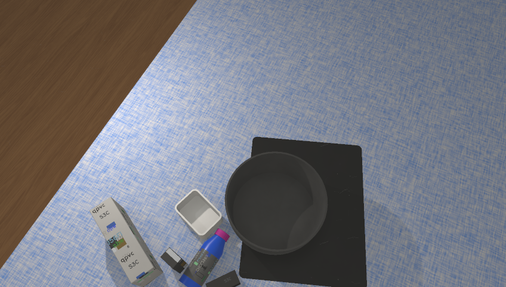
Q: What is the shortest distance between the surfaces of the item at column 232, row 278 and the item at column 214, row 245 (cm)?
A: 0.4
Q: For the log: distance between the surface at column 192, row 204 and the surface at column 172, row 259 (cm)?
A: 15.0
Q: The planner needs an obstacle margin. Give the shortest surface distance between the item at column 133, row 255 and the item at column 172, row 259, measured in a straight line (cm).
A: 1.8
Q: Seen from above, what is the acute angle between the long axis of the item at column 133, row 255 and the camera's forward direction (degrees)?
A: 38
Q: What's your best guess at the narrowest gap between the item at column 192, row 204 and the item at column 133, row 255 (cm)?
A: 8.8
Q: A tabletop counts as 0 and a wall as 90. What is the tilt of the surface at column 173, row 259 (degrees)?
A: 0
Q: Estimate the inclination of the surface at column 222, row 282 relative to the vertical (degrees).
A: 90
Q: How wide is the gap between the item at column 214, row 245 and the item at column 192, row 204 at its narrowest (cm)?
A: 0.7
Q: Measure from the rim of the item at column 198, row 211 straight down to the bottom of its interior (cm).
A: 3.5
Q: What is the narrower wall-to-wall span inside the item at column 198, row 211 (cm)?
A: 5.6
